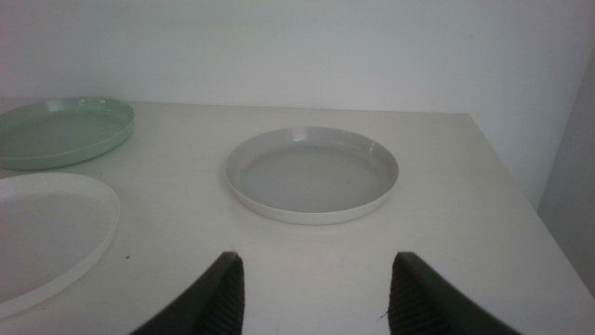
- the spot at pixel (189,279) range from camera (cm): 33.0
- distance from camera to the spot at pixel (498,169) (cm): 48.0
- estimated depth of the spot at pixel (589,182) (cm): 55.7
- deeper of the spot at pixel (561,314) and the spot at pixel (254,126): spot at pixel (254,126)
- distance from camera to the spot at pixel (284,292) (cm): 31.7
